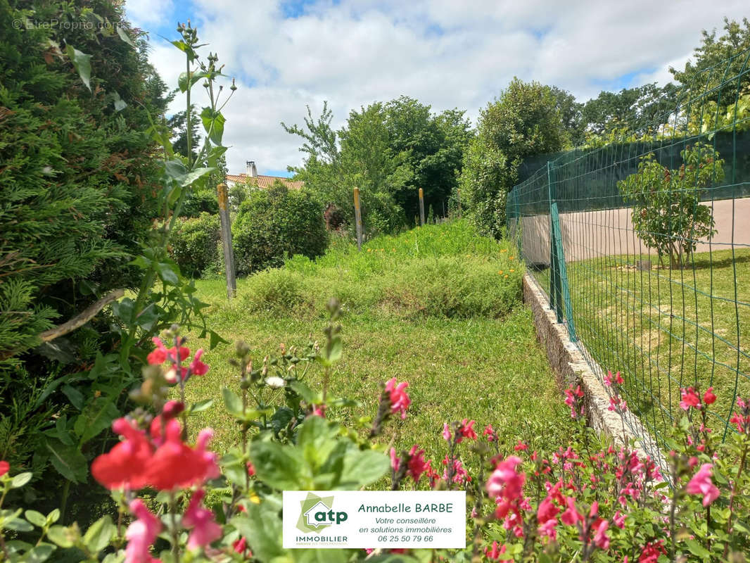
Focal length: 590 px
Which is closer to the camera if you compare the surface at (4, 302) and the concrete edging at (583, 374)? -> It's the surface at (4, 302).
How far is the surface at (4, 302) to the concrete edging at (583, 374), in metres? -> My estimate is 4.051 m.
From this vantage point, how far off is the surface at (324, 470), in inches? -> Looks like 89.7 in.
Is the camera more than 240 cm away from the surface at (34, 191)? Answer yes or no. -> yes
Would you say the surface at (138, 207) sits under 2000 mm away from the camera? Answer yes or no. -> no
